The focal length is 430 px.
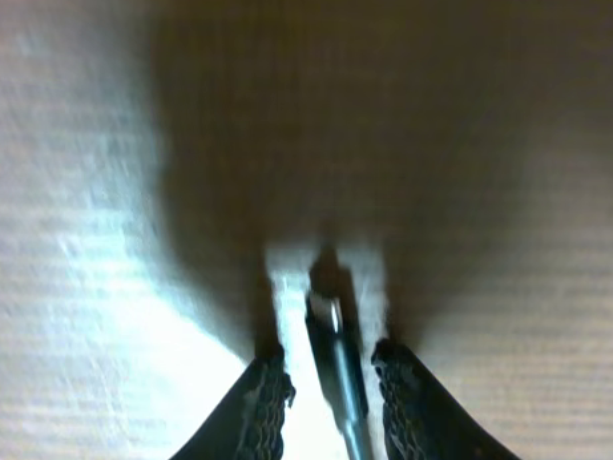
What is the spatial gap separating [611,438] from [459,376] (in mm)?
50

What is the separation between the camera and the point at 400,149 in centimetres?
7.1

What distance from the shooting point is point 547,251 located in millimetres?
81

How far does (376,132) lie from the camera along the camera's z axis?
0.070m

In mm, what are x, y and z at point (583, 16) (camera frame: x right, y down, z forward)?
(41, -32, 63)

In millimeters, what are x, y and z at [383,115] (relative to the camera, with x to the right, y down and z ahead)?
(12, -18, 69)

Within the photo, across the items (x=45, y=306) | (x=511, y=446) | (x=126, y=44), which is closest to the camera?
(x=126, y=44)

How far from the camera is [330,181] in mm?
74

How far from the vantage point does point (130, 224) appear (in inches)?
2.99

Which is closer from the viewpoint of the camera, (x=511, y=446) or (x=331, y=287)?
(x=331, y=287)

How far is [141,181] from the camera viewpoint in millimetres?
72

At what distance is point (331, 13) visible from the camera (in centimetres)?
6.2

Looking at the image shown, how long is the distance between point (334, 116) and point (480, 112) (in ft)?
0.078

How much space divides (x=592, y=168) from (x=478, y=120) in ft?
0.076

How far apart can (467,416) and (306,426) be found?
0.167 ft

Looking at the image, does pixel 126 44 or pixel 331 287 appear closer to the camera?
pixel 126 44

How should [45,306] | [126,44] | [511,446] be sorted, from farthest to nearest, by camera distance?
1. [511,446]
2. [45,306]
3. [126,44]

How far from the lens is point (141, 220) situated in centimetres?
7.6

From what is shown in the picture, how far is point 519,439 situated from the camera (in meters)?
0.107

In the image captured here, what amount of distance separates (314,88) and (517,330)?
6.6 cm

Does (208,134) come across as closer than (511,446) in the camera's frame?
Yes

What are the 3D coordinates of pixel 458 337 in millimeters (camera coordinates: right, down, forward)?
(32, 23, 91)

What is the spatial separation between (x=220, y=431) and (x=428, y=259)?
1.85 inches
